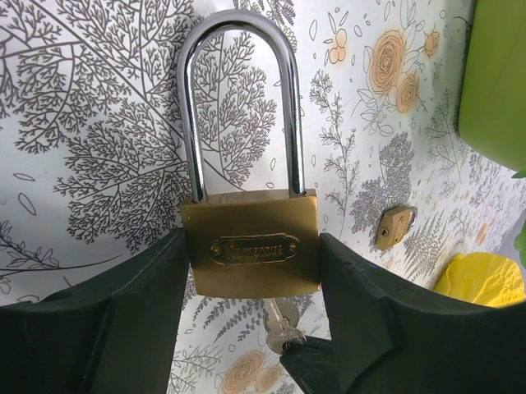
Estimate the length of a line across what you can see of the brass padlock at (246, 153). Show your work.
Actual size ≈ 4.5 cm
Edges: (187, 157), (301, 151)
Size in the image = √((301 - 187)² + (157 - 151)²) = 114 px
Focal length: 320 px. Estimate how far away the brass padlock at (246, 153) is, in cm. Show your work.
Distance = focal length · actual size / size in the image = 320 · 4.5 / 114 = 12.6 cm
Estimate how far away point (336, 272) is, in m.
0.114
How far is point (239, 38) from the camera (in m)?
0.135
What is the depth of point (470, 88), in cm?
27.4
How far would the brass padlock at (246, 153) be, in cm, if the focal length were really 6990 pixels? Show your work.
Distance = focal length · actual size / size in the image = 6990 · 4.5 / 114 = 275.9 cm
